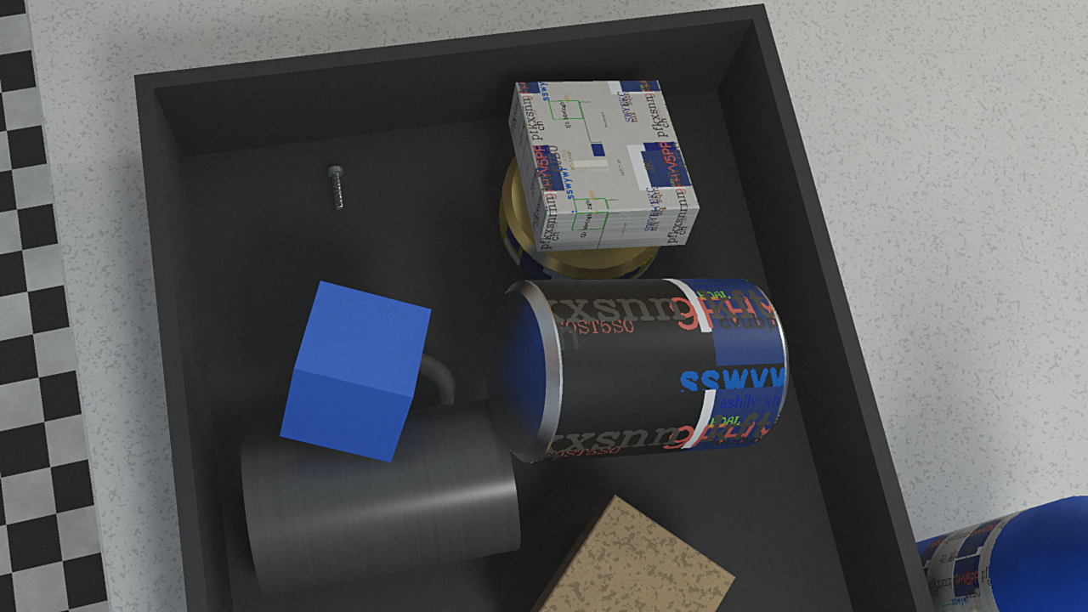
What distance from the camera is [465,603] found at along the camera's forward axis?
54.2 cm

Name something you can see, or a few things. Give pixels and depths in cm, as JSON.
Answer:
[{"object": "mug", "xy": [380, 501], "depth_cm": 48.5}, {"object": "box", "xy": [600, 165], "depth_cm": 53.2}]

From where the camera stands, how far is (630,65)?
59.3 centimetres

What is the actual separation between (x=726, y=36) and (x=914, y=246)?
154 millimetres

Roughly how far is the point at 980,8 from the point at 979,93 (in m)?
0.057

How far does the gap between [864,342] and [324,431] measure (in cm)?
28.7

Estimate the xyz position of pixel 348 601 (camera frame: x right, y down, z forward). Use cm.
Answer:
(-8.9, 13.5, 53.6)

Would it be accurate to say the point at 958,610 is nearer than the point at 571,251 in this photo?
Yes

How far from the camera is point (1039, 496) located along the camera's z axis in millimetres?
590

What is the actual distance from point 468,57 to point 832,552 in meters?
0.295

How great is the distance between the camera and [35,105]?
1.436 metres

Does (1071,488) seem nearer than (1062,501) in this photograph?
No

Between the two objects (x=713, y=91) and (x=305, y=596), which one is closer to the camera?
(x=305, y=596)

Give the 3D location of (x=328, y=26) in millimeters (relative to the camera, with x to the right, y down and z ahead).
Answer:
(-116, -150, 631)

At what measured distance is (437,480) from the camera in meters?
0.489

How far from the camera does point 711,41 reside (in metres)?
0.586

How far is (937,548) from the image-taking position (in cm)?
51.9

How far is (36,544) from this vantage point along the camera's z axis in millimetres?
1278
